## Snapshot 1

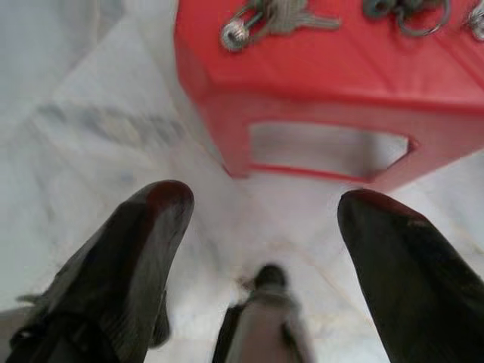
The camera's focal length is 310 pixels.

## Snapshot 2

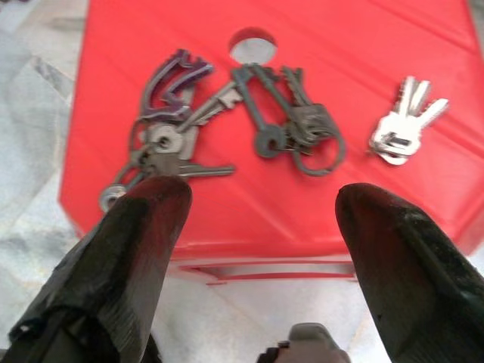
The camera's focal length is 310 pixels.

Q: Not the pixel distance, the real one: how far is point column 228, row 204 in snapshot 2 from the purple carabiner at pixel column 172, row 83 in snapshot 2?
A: 3.2in.
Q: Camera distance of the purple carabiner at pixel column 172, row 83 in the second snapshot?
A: 7.3in.
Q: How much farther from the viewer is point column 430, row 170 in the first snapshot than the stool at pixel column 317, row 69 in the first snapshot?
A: 5.7in.
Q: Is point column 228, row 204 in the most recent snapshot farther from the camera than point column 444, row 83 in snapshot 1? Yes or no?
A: No.
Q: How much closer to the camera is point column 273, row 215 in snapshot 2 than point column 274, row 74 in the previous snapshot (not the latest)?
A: 2.2in.
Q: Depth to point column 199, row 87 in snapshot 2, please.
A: 7.5in.
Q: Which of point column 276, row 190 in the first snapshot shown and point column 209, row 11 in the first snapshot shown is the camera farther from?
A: Point column 276, row 190 in the first snapshot shown.
